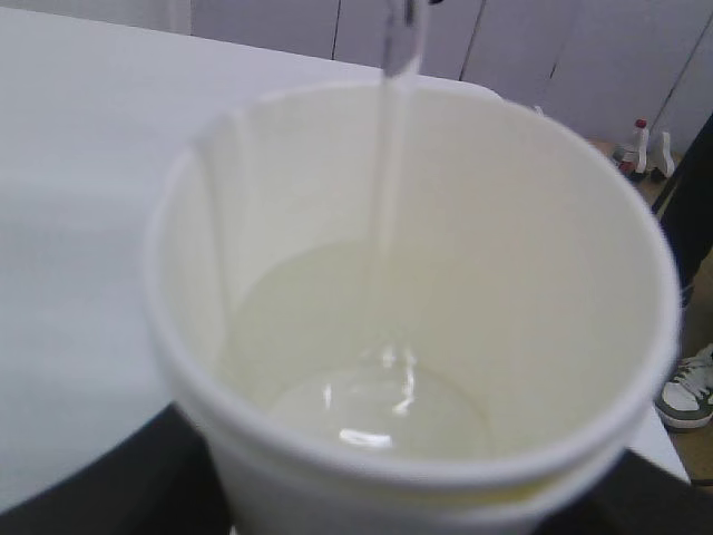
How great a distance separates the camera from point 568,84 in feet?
4.80

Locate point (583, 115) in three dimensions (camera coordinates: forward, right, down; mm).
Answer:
(1545, 634, -375)

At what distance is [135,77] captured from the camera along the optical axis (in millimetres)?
358

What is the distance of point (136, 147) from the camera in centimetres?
29.9

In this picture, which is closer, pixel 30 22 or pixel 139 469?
pixel 139 469

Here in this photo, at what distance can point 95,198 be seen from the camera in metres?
0.26

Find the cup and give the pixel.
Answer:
(279, 168)

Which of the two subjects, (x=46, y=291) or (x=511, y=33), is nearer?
(x=46, y=291)

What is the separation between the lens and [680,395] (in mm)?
1068

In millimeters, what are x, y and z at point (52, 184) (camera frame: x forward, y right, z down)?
(262, -144, -31)

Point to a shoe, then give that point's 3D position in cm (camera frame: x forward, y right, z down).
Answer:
(689, 391), at (107.4, 64.5, 27.7)

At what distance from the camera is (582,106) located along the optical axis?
152.2 centimetres

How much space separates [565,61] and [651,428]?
1.38 meters

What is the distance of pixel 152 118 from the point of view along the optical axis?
0.32m

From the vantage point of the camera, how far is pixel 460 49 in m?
1.34

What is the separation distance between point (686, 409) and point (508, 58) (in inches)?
34.81

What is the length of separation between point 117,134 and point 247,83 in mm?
109

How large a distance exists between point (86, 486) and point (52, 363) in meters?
0.15

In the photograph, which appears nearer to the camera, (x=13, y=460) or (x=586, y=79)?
(x=13, y=460)
